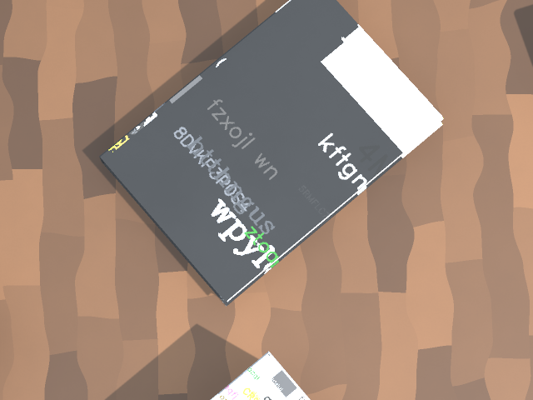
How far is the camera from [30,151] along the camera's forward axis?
4.476 ft

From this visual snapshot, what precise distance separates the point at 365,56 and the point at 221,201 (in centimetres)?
12.5

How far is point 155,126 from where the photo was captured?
53.19 inches

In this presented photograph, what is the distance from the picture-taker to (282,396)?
1269mm

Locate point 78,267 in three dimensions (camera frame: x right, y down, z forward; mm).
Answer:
(-113, 40, 1346)

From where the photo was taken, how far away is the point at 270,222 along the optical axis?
133.4 cm

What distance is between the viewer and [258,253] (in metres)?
1.33

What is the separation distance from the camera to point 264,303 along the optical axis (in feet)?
4.38

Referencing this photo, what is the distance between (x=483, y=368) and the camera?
4.339 feet

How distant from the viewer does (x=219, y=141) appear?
134.7cm

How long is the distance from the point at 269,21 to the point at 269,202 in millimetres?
114

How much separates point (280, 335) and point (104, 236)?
0.12m

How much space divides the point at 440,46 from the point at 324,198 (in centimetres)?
12.4

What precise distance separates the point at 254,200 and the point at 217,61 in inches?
3.55

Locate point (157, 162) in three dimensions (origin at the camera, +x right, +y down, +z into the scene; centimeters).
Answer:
(-6.5, -2.2, 134.5)

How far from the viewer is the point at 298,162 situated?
134.2cm

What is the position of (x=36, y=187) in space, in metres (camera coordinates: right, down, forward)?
(-0.140, -0.007, 1.359)

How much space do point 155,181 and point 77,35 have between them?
0.11 metres
